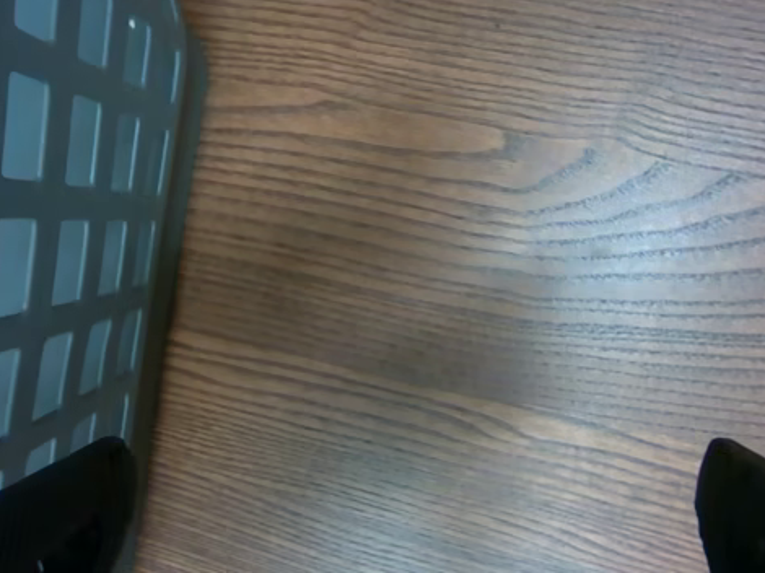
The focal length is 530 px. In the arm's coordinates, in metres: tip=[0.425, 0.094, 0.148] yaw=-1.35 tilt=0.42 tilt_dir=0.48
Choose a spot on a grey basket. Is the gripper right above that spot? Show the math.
Grey basket: at (44, 118)
Going straight down, the gripper lands at: (446, 336)
Error right in the picture ≈ -0.104 m
Error up in the picture ≈ 0.075 m
Picture right, in the arm's axes = (cos(yaw), sin(yaw)) = (cos(-1.35), sin(-1.35)) = (0.219, -0.976)
Picture up, in the arm's axes = (-sin(yaw), cos(yaw)) = (0.976, 0.219)
Move = error right × picture right + error up × picture up = -0.104 × (0.219, -0.976) + 0.075 × (0.976, 0.219) = (0.050, 0.118) m
Target = tip + move = (0.425, 0.094) + (0.050, 0.118) = (0.475, 0.212) m
Distance to move = √(0.050² + 0.118²) = 0.128 m
Lined up (within 0.02 m)? 0.128 ≥ 0.02, so no
